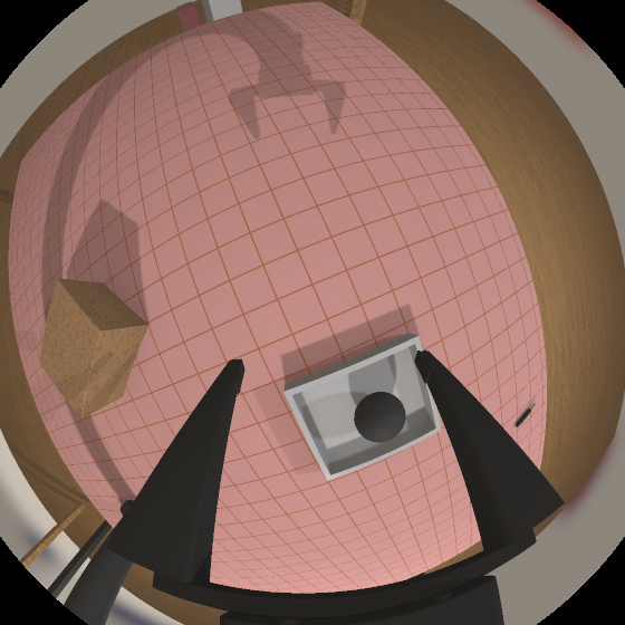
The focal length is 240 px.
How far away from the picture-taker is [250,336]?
25.8cm

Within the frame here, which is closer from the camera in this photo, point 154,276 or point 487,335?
point 154,276

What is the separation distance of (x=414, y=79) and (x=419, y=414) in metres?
0.558

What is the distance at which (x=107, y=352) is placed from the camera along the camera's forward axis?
185 mm

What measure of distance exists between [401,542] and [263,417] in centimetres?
38.6

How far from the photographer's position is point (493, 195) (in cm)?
27.0

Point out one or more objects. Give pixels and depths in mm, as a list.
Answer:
- box (89, 344): 162 mm
- ball (380, 416): 211 mm
- tray (344, 396): 262 mm
- plug (525, 415): 277 mm

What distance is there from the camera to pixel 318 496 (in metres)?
0.268

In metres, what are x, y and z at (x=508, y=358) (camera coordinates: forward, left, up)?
(0.277, -0.302, -0.071)

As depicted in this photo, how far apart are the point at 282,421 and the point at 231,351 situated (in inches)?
4.03

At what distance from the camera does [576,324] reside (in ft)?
3.600

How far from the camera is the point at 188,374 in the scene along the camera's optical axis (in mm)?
255

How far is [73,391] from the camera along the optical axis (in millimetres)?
162

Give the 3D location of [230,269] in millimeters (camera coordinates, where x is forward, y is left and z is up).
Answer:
(255, 92, 48)

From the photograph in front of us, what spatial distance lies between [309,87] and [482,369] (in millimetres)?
493

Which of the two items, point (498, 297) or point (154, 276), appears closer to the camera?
point (154, 276)

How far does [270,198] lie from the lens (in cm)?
25.5
